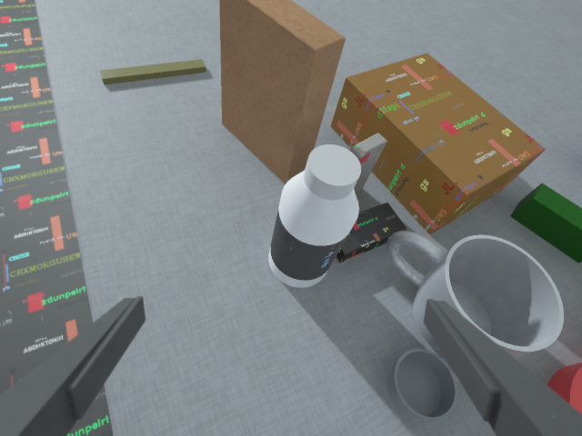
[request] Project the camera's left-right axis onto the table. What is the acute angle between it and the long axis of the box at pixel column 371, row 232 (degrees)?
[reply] 27
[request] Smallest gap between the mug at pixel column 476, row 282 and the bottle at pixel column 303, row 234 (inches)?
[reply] 1.5
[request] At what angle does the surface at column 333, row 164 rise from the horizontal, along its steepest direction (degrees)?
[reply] 0
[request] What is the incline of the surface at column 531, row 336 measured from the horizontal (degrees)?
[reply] 87
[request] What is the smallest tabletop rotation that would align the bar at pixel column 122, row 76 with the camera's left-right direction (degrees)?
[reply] 23
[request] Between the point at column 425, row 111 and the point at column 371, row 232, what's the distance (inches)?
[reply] 5.0
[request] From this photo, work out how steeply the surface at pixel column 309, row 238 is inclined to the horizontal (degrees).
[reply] 89
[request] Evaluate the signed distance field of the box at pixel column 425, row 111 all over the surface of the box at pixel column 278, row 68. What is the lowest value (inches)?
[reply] 2.4
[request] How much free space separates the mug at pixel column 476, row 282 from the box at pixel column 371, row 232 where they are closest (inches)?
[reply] 0.5
